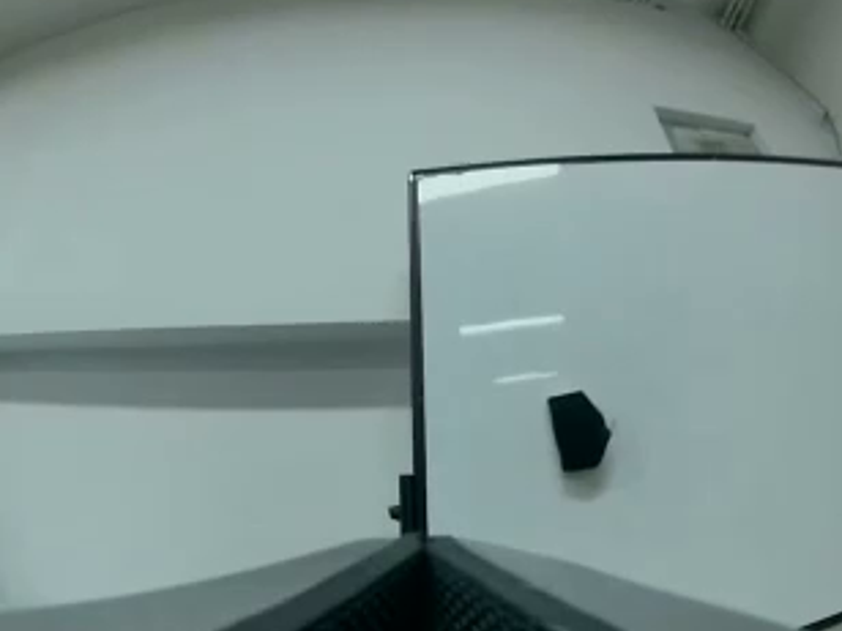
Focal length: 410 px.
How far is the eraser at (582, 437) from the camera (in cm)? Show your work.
Actual size ≈ 11.8 cm
Edges: (571, 391), (591, 471)
Size in pixels = √((591 - 571)² + (471 - 391)²) = 82 px
Depth = focal length · actual size / size in pixels = 410 · 11.8 / 82 = 59.0 cm
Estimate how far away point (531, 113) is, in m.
1.156
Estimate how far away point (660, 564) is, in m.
0.496
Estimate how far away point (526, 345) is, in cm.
64.5
